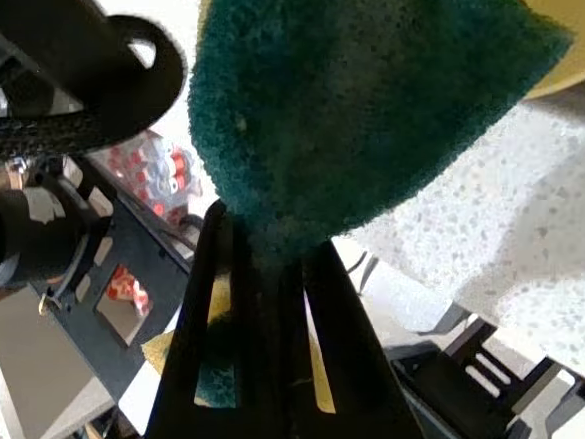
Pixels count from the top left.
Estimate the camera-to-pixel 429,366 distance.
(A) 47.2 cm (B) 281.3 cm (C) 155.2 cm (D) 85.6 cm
D

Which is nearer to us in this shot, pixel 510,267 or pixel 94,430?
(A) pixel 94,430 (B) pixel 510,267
B

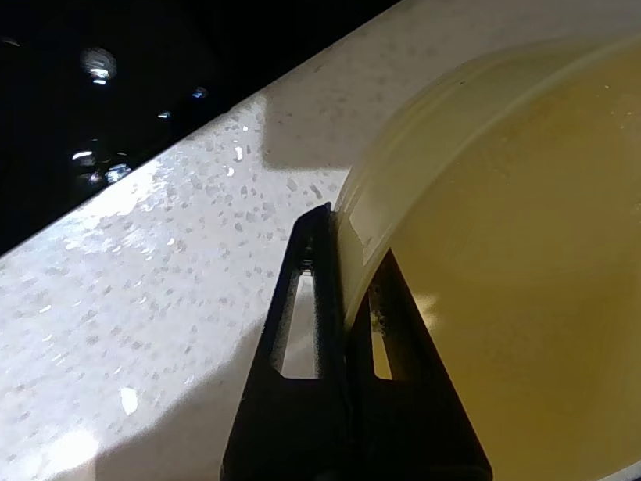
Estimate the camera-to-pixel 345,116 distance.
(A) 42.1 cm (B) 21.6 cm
B

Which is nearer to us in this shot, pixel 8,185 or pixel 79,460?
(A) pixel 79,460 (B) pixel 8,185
B

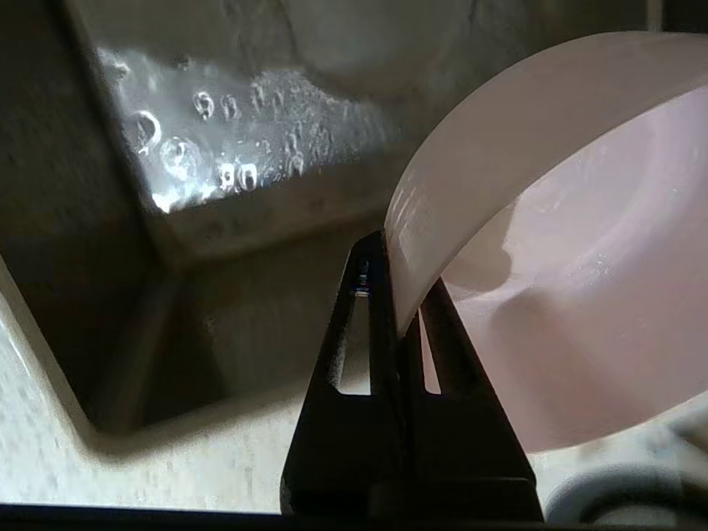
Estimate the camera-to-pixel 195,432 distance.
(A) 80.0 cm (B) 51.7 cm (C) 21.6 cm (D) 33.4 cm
C

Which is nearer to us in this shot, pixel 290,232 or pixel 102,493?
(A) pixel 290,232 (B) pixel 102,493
B

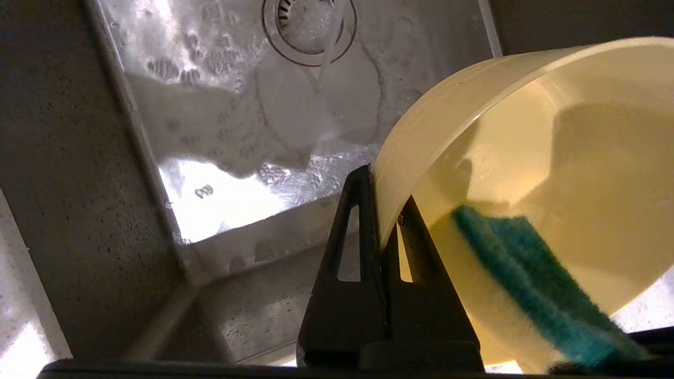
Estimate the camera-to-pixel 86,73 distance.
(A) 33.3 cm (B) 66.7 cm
A

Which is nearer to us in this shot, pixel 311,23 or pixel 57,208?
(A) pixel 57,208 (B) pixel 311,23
A

